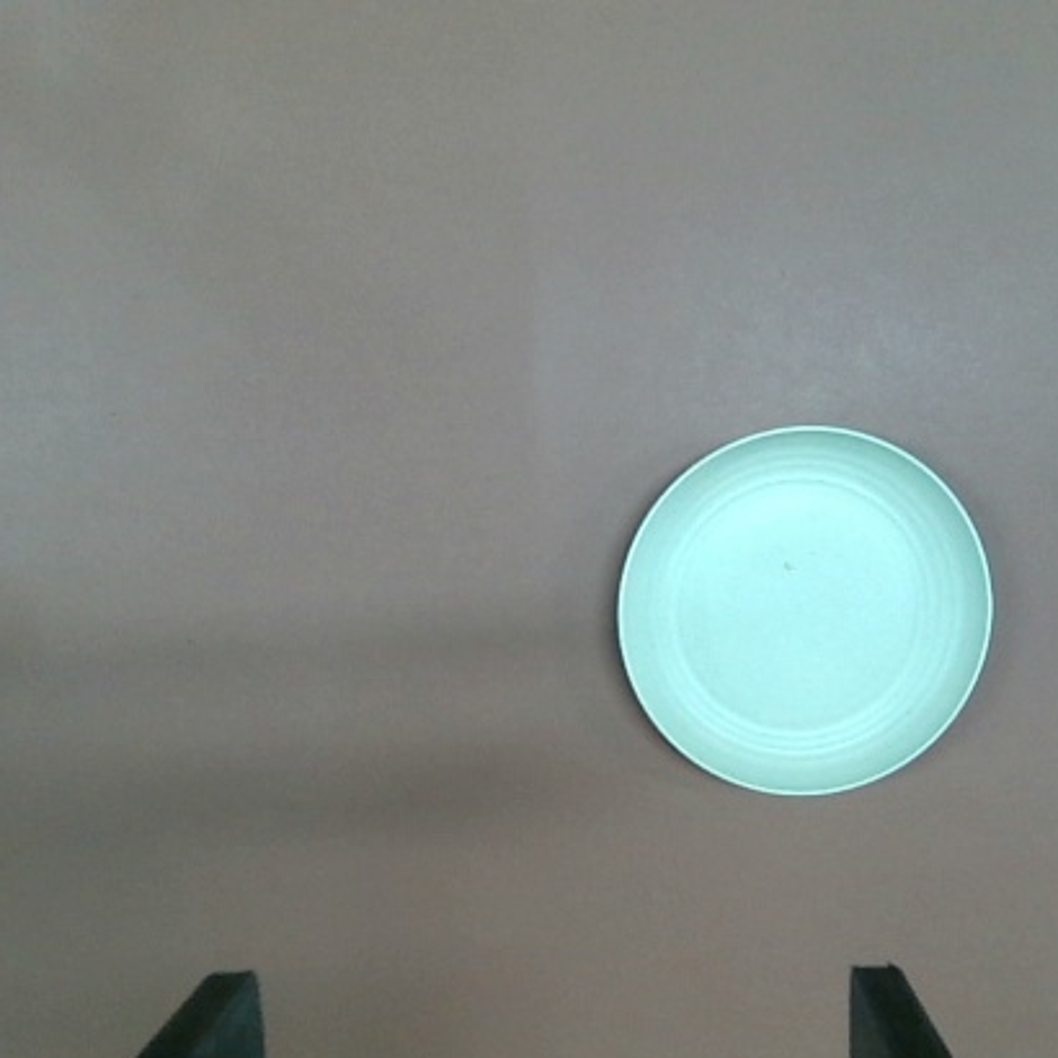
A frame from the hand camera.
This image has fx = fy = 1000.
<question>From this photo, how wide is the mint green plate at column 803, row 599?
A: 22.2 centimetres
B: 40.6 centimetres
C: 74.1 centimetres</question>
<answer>A</answer>
